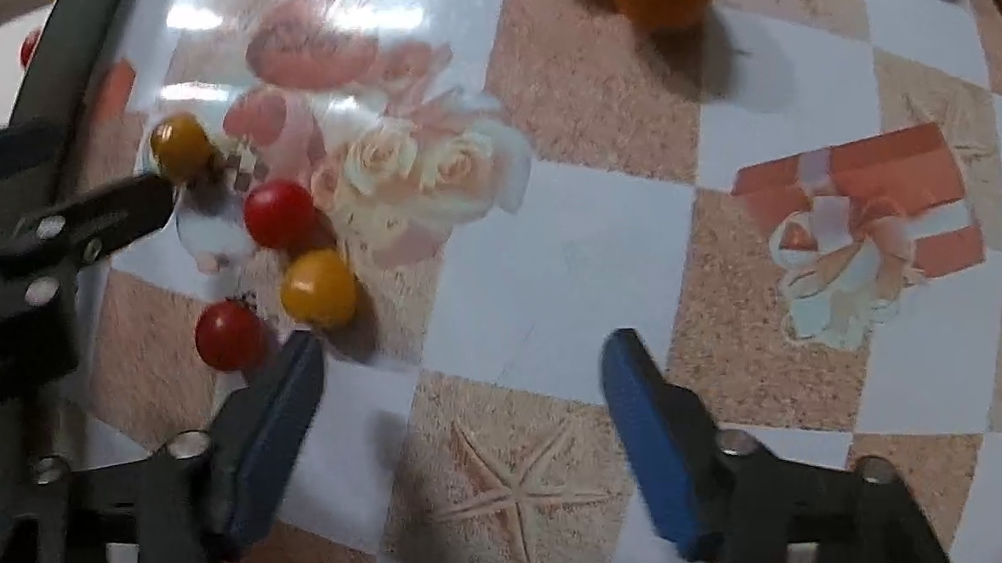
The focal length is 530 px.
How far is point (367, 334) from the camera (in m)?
0.147
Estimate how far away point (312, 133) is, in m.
0.165
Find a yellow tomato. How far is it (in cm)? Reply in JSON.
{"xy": [319, 287], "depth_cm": 13.5}
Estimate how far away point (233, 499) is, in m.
0.065
